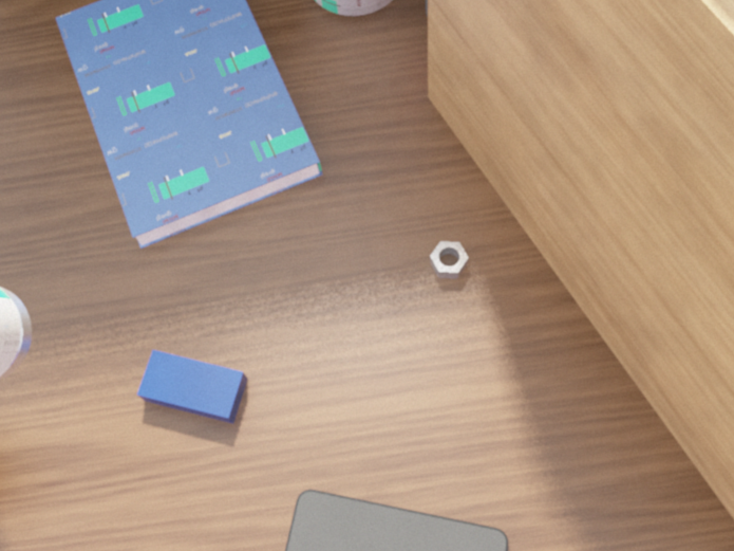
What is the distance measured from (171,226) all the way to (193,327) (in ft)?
0.286

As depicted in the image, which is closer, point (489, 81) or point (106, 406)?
point (489, 81)

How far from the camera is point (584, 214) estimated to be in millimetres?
604

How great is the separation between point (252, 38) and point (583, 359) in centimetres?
39.1

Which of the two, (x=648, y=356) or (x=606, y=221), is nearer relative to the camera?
(x=606, y=221)

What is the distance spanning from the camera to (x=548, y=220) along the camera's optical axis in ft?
2.200

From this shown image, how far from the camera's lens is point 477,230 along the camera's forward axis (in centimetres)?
73.3

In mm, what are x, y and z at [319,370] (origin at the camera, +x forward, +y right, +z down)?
(698, -37, 74)

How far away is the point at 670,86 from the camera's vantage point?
0.433 meters

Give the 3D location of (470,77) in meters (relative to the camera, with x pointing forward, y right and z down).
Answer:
(0.667, 0.076, -0.145)

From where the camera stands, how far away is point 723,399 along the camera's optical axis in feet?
1.817

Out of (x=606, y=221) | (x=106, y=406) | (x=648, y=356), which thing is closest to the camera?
(x=606, y=221)

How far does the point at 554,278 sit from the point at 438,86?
7.20 inches

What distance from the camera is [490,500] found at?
65.3 cm

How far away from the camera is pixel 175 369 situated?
68.5cm

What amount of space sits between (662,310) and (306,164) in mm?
311

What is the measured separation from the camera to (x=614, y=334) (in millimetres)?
668

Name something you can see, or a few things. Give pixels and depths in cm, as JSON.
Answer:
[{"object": "book", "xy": [186, 102], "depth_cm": 77.1}, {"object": "block", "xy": [192, 386], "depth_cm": 67.9}, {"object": "nut", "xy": [454, 251], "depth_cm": 71.9}]
